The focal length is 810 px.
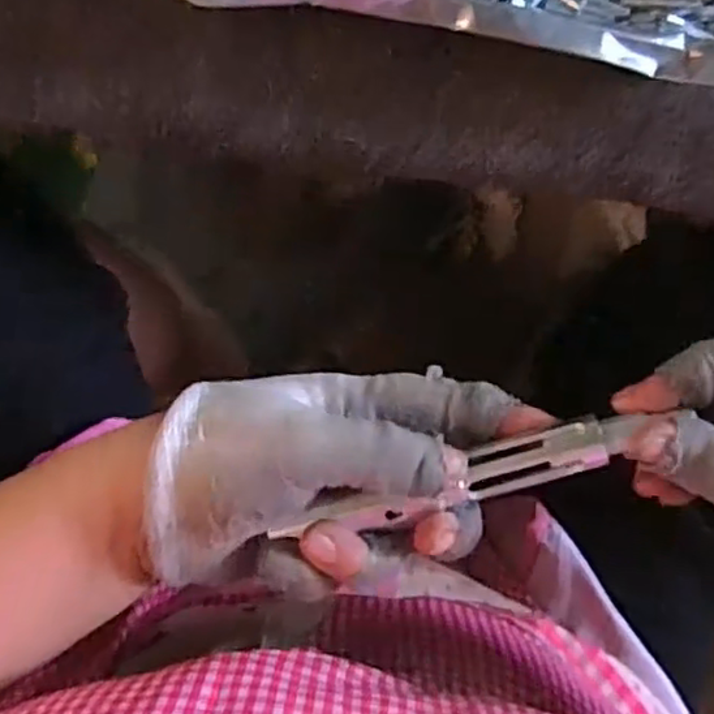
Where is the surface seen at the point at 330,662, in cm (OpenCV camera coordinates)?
(-0.8, 10.2, 28.1)

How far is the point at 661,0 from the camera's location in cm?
28.5

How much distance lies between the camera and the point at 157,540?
26.8cm

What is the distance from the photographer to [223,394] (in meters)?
0.269

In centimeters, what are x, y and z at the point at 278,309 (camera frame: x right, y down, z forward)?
(-8.7, -5.6, 89.9)

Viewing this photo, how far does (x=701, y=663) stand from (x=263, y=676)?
0.606 meters

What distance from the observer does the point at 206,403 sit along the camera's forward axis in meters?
0.266

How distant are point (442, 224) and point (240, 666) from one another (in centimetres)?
67.2

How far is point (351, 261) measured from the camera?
900mm

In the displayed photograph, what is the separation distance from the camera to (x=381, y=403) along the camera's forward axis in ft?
0.942

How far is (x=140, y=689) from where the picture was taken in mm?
259

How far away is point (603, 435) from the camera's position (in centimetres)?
26.9

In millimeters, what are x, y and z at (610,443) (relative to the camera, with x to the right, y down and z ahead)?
(84, 28, 267)

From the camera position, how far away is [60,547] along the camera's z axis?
27.4cm

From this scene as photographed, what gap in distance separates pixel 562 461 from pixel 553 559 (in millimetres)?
193
